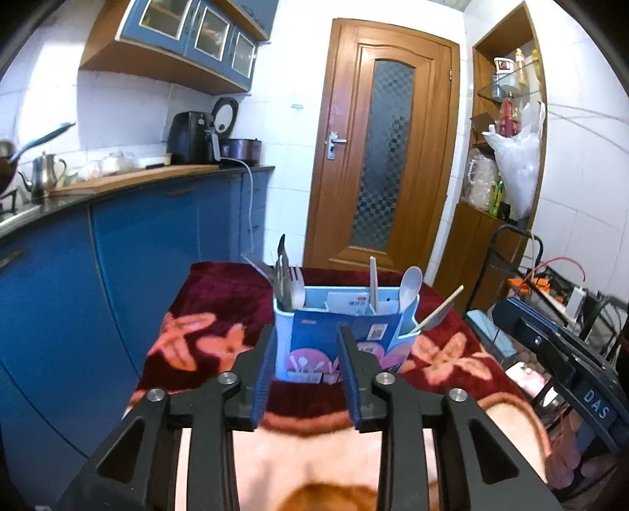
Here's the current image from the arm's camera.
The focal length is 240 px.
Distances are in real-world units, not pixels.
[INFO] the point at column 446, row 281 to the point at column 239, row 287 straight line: 119.9 centimeters
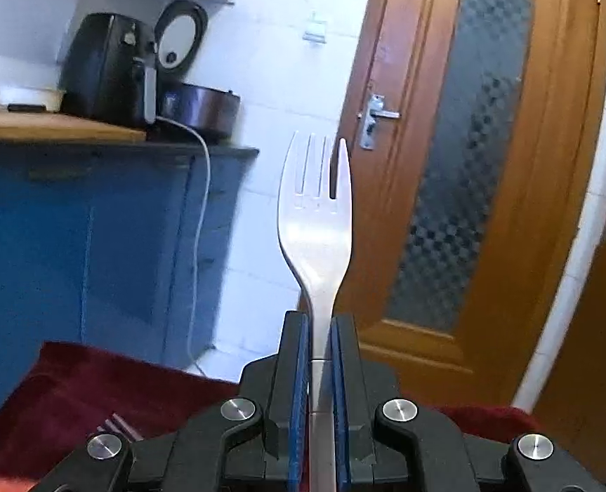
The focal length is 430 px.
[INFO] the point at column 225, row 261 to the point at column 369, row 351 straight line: 60.0 centimeters
